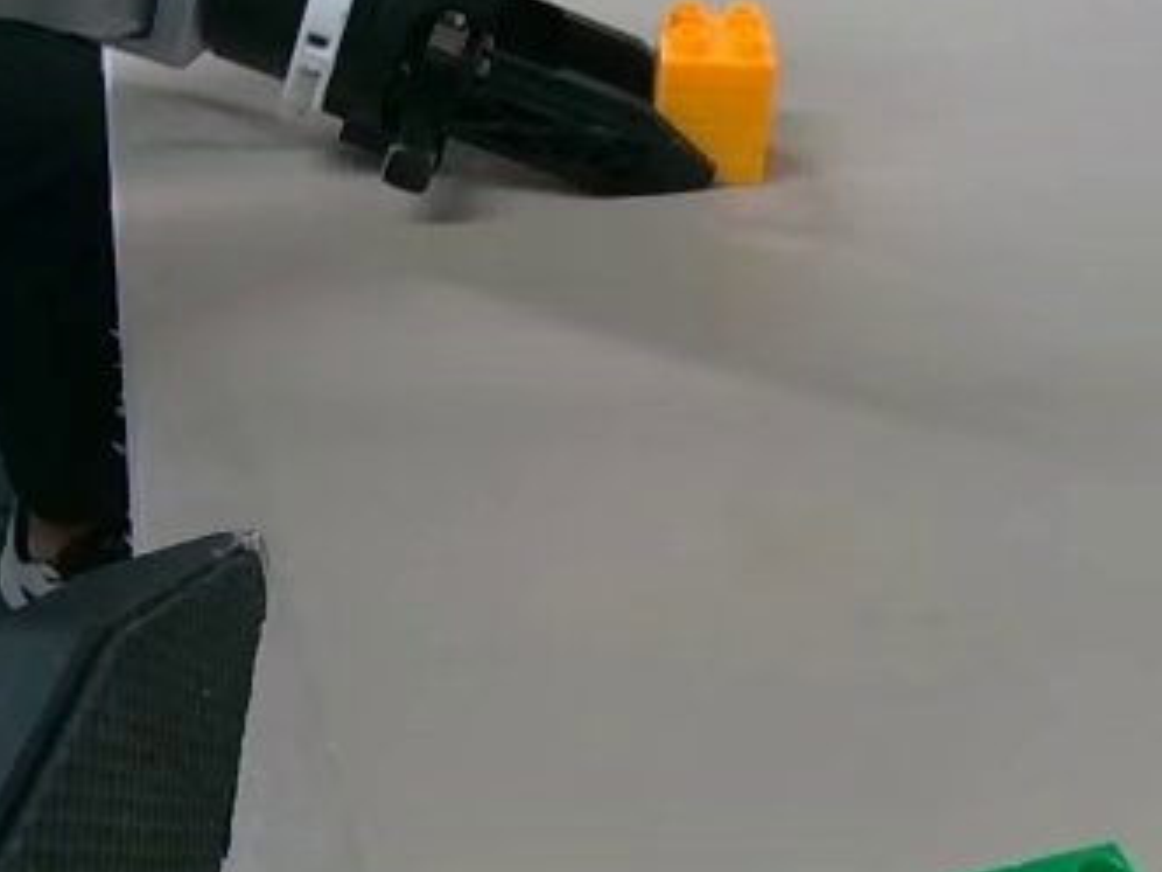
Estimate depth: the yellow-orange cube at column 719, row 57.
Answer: 14.5 inches
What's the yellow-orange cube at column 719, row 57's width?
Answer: 1.3 inches
